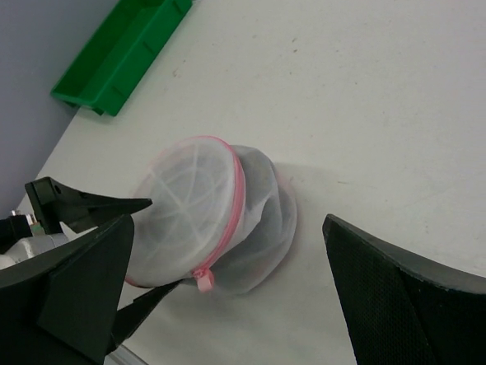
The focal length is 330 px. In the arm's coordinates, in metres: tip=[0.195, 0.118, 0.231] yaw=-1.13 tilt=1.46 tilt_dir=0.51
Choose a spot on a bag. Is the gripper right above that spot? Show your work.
Bag: pixel (217, 226)
Spot straight below the gripper: (345, 297)
Offset right in the image: about -0.071 m
Offset up in the image: about 0.044 m
Image right, in the arm's axes = (cos(yaw), sin(yaw)) = (cos(-1.13), sin(-1.13)) = (0.427, -0.904)
Image up, in the arm's axes = (-sin(yaw), cos(yaw)) = (0.904, 0.427)
Move = offset right * image right + offset up * image up = -0.071 * (0.427, -0.904) + 0.044 * (0.904, 0.427) = (0.009, 0.083) m
New position = tip + move = (0.195, 0.118) + (0.009, 0.083) = (0.204, 0.201) m
Length of the move = sqrt(0.009^2 + 0.083^2) = 0.083 m
Lined up (within 0.02 m)? 0.083 >= 0.02, so no
